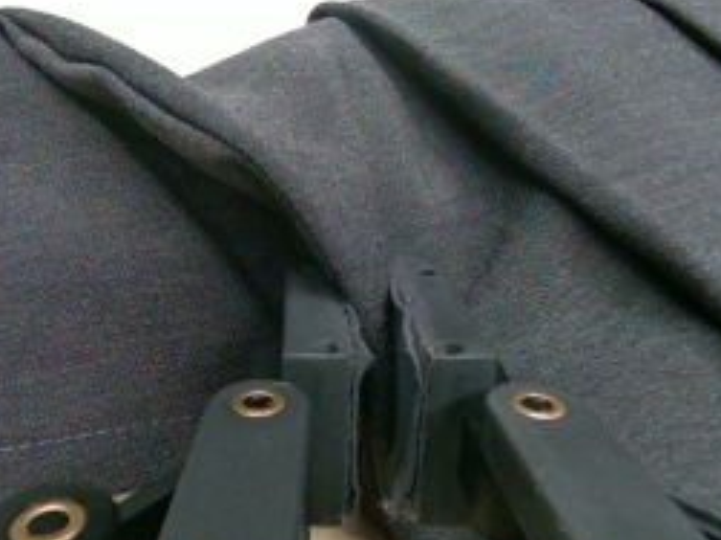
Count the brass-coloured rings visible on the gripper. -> There are three brass-coloured rings.
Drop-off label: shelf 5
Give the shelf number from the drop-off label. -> Shelf 5
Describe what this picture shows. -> A dark gripper with two jaws and brass-coloured rings is up against folded dark grey fabric, with a bright white area at the top.
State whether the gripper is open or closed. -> The gripper is nearly closed, with only a narrow gap between its jaws.
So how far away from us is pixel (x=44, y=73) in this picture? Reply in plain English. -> Looking through the camera, pixel (x=44, y=73) is about 4.8in away.
